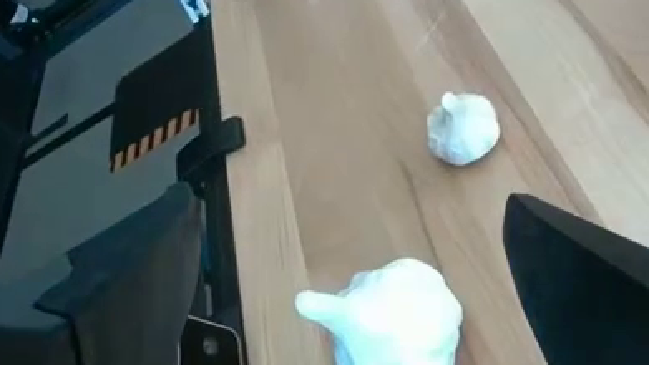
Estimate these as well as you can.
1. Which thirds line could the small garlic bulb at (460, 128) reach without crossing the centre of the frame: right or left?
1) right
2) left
1
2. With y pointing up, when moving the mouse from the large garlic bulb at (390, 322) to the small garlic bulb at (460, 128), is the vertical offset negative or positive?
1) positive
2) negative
1
